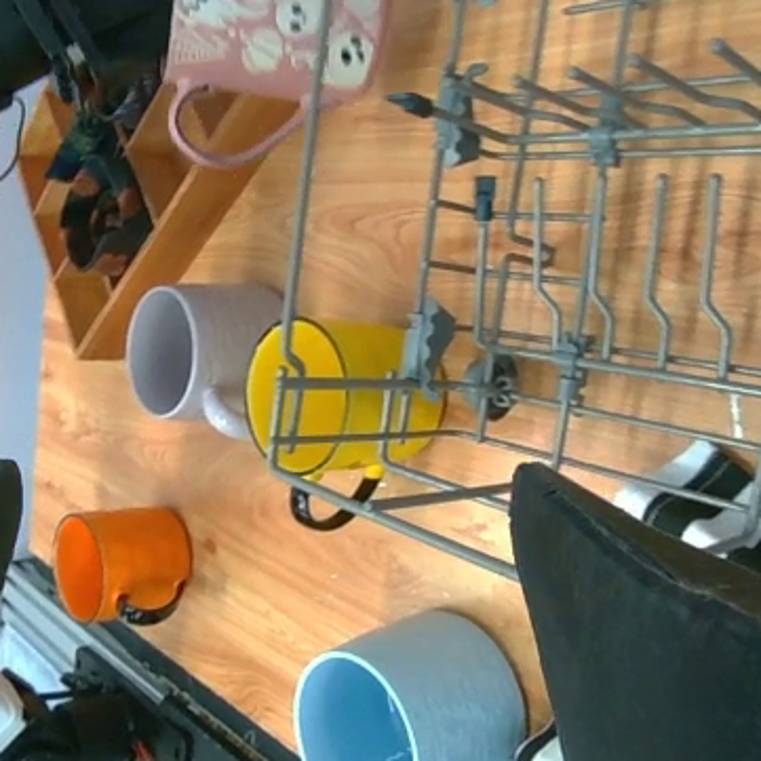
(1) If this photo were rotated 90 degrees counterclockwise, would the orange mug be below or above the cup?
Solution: below
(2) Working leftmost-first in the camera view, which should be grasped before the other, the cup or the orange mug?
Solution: the orange mug
